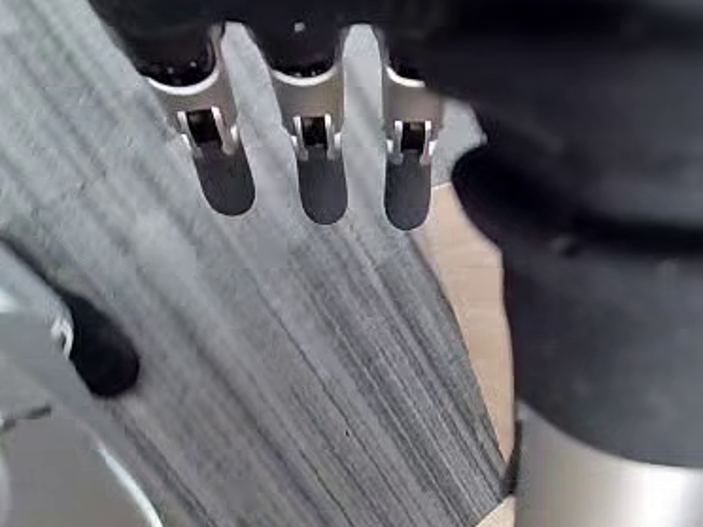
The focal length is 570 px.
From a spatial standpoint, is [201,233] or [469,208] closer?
[469,208]

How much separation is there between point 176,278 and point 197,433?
0.536ft

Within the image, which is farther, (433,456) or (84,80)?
(433,456)

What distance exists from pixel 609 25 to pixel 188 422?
62.1 centimetres

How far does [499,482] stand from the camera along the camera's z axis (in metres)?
0.74

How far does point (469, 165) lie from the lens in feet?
0.20

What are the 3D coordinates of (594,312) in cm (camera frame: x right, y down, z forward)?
(2.1, 0.4, 4.7)

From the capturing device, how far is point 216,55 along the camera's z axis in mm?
127

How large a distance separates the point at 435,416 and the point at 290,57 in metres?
0.64

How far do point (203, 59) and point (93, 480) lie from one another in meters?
0.10

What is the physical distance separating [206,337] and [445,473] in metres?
0.34

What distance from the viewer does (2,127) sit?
55.8cm

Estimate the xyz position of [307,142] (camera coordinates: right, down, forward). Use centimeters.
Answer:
(-1.2, -3.3, 16.2)

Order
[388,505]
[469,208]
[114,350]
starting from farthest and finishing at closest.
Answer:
[388,505] → [114,350] → [469,208]

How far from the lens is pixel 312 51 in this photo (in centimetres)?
11.7

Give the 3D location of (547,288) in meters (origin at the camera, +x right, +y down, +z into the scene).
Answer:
(0.017, 0.002, 0.050)

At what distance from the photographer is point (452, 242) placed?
0.61 m

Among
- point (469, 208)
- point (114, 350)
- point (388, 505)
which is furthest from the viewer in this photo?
point (388, 505)

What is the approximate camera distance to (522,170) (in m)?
0.05

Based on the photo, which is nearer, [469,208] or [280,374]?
[469,208]

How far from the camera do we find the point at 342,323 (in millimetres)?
668

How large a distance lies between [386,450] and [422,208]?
22.36 inches

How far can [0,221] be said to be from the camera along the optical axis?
555 mm
